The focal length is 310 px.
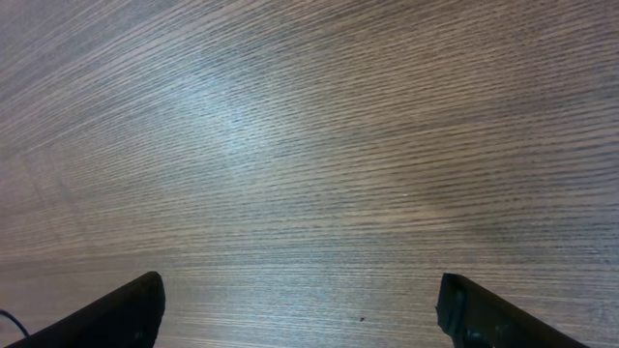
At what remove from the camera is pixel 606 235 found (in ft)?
0.446

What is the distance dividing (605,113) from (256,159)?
0.165 meters

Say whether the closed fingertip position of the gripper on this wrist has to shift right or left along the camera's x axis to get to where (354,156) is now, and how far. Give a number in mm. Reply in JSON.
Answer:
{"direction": "right", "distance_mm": 26}

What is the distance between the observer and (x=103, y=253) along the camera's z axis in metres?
0.270

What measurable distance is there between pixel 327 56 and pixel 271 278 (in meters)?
0.144

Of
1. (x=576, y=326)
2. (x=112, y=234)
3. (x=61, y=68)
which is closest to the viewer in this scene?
(x=576, y=326)

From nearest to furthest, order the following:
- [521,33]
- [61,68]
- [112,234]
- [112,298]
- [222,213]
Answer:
[112,298] < [521,33] < [222,213] < [61,68] < [112,234]

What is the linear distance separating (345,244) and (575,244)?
0.108 meters

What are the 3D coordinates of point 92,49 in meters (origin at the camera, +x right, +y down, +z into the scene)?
(-0.149, -0.086, 0.216)

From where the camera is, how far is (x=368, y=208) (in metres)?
0.172

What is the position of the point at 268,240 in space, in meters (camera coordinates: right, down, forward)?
(-0.024, 0.043, 0.202)

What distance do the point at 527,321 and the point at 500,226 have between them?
0.098 m

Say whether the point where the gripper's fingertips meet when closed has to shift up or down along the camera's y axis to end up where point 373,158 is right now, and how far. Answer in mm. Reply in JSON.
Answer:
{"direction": "up", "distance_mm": 43}

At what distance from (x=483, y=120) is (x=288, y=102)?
0.097m

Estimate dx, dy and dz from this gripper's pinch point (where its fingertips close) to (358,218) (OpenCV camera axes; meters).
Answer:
(0.029, -0.009, 0.081)

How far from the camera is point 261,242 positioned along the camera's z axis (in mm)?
205

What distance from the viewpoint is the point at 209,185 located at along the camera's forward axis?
0.208m

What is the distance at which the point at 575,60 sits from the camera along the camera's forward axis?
12.5cm

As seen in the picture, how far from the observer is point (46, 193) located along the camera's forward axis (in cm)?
27.8

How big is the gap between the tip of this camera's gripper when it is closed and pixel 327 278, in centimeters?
10.4

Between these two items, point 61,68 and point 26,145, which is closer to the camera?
point 61,68

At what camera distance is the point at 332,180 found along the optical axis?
0.578ft

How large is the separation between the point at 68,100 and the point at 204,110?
128 mm

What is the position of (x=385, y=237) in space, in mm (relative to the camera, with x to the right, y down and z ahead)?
(44, 35, 173)

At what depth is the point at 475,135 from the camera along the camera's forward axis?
0.145 metres
